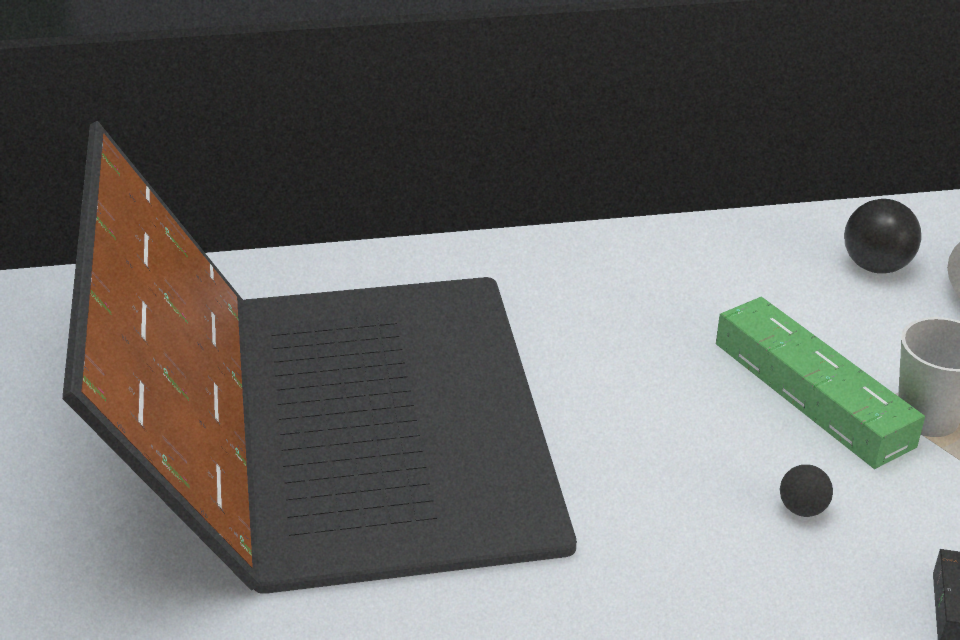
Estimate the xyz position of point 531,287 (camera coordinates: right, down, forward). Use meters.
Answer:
(0.048, -0.030, 1.330)

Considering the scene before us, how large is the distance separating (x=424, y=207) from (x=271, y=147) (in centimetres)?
19.2

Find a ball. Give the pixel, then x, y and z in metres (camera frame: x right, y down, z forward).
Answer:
(806,490), at (0.245, 0.128, 1.065)

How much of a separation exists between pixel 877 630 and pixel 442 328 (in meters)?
0.458

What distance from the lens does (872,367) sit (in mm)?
1238

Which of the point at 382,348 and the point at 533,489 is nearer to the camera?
the point at 533,489

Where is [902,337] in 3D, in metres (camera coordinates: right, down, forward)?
(0.340, 0.014, 1.143)

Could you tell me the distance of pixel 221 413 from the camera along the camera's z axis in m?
1.105

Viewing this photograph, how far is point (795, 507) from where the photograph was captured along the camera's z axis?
1072 mm

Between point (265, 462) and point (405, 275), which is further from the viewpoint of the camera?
point (405, 275)

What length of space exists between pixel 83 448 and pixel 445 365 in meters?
0.306

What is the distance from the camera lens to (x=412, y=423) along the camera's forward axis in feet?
3.787

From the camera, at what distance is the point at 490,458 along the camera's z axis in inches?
44.21

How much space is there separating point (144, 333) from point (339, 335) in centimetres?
24.2

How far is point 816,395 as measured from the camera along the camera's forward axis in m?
1.164

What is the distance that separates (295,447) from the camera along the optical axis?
1.130m

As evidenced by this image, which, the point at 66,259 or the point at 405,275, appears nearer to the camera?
the point at 405,275

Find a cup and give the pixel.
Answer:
(930, 380)

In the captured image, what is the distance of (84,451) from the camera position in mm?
1144
